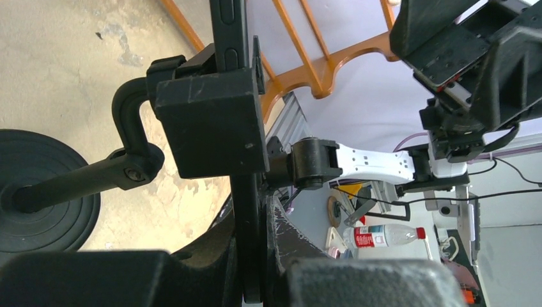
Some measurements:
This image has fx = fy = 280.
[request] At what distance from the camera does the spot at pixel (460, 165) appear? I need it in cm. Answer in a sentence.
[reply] The spot at pixel (460, 165) is at a depth of 48.6cm.
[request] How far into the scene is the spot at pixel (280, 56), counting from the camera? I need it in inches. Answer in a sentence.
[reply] The z-distance from the camera to the spot at pixel (280, 56) is 26.5in.
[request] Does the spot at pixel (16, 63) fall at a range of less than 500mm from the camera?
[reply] yes
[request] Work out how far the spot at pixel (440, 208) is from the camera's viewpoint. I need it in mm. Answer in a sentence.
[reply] The depth of the spot at pixel (440, 208) is 813mm.
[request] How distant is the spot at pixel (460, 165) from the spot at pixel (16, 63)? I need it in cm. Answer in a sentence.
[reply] The vector from the spot at pixel (16, 63) to the spot at pixel (460, 165) has a length of 62.3cm.
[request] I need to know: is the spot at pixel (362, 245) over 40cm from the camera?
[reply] yes
